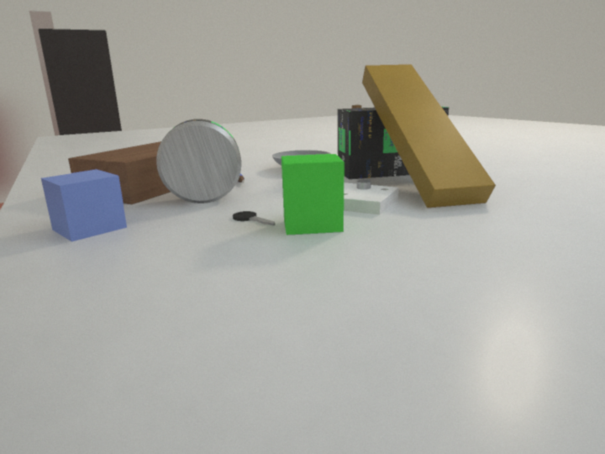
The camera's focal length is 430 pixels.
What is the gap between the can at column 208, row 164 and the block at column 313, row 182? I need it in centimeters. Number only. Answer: 8.7
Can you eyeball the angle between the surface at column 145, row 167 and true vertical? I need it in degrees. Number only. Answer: 0
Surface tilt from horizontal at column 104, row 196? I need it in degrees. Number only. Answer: 90
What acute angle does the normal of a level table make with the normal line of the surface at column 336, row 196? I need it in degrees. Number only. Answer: 90
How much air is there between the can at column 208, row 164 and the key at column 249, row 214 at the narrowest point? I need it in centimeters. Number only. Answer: 5.1
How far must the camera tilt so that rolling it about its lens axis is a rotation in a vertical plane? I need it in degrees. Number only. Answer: 19
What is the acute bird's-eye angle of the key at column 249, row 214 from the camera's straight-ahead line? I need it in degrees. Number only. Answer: 38
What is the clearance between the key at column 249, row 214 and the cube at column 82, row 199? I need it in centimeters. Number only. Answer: 9.4
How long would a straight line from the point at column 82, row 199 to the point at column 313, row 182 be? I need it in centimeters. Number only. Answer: 18.9
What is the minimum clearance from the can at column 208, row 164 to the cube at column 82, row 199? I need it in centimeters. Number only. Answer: 5.6
